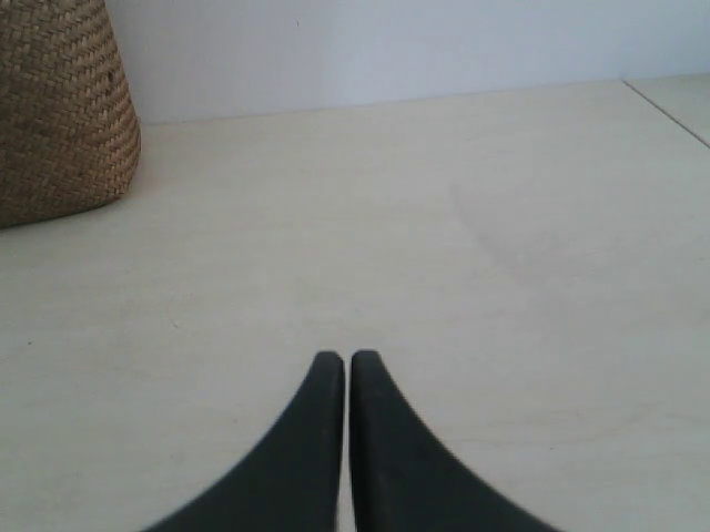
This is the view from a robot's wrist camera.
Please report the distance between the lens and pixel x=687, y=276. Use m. 0.378 metres.
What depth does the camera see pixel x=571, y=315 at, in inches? The depth is 14.0 inches.
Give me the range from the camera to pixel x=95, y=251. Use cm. Estimated at 45.3 centimetres.
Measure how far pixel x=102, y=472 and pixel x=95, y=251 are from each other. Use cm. Roughly 21.3 centimetres.
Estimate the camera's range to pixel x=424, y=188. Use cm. Its depth is about 49.4 centimetres.
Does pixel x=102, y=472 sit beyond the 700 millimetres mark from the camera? no
